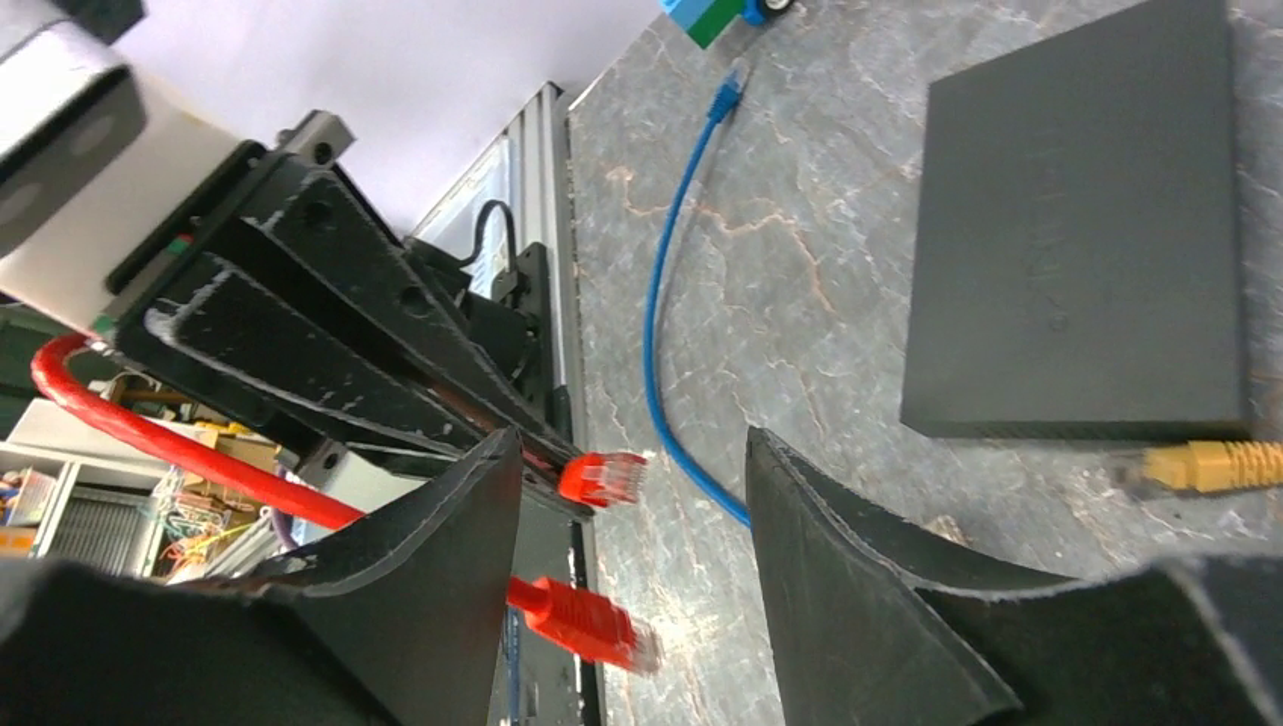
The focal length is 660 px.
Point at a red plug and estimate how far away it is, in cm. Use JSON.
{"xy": [577, 619], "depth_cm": 14.9}
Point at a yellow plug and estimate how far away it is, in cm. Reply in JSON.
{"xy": [1209, 468], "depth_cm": 19.0}
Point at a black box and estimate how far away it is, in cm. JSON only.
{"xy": [1076, 318], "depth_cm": 21.8}
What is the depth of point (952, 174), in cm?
27.0
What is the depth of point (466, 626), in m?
0.10
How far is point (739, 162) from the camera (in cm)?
41.0
